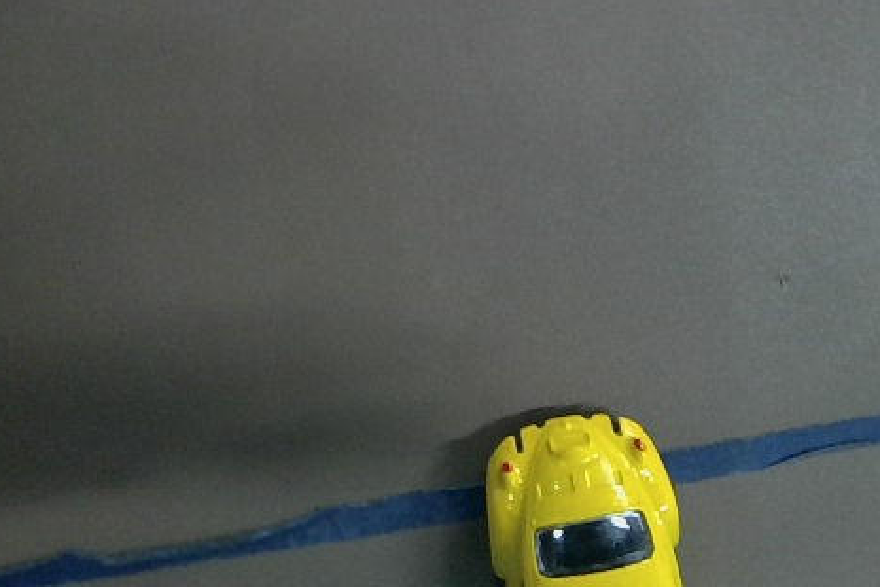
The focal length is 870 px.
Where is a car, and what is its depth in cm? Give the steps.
Position in the image: (580, 495)
Edges: (491, 542), (680, 526)
Apparent size = √((680 − 491)² + (542 − 526)²) = 190 px
Physical size ≈ 4.4 cm
Distance = focal length × physical size ÷ apparent size = 870 × 4.4 ÷ 190 = 20.1 cm
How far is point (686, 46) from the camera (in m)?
0.218
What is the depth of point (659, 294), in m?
0.223
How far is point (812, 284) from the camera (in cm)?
22.6
